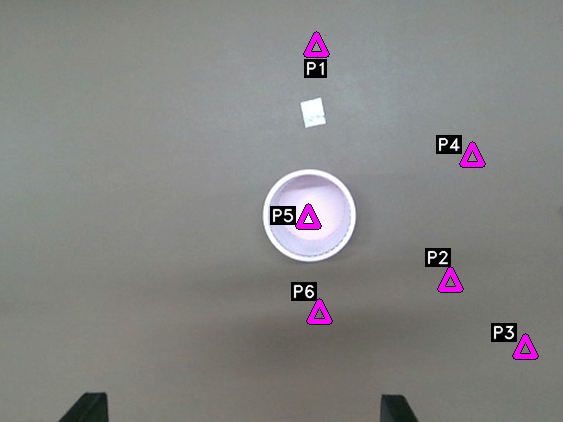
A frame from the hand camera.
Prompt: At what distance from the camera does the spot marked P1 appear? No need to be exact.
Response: 0.52m.

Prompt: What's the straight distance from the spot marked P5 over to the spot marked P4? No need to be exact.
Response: 0.19m.

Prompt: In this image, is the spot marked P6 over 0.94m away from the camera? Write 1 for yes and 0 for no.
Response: 0

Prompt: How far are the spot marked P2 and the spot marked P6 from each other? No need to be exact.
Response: 0.16m.

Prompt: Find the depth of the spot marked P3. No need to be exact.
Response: 0.53m.

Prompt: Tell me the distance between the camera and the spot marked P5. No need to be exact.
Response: 0.53m.

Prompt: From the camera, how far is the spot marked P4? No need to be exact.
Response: 0.52m.

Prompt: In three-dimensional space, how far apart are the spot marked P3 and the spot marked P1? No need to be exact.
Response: 0.42m.

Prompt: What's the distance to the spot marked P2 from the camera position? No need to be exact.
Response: 0.53m.

